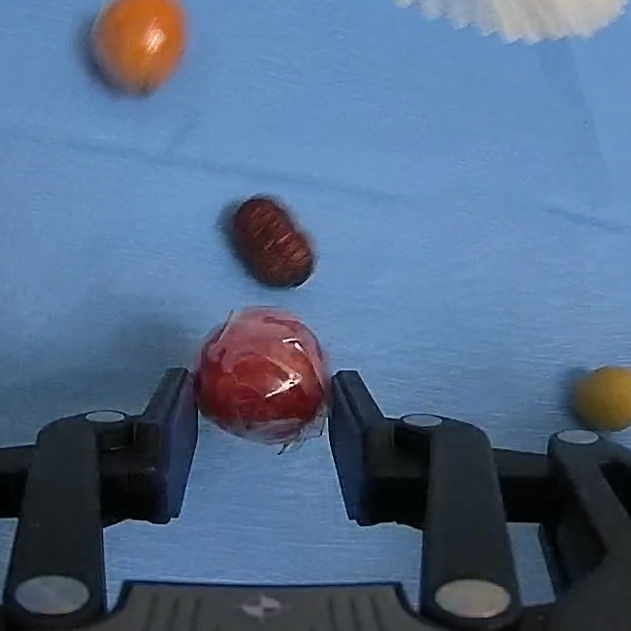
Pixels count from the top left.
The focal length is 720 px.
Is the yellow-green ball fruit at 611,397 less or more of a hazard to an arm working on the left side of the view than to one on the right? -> less
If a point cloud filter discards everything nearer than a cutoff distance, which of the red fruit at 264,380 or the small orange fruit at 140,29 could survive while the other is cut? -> the small orange fruit
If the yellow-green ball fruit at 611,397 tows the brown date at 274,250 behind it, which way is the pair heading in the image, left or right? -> right
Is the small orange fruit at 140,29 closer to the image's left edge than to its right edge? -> yes
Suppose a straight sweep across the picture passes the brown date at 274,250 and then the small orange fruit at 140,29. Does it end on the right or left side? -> left
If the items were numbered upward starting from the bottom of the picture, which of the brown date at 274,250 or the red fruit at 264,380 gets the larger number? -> the brown date
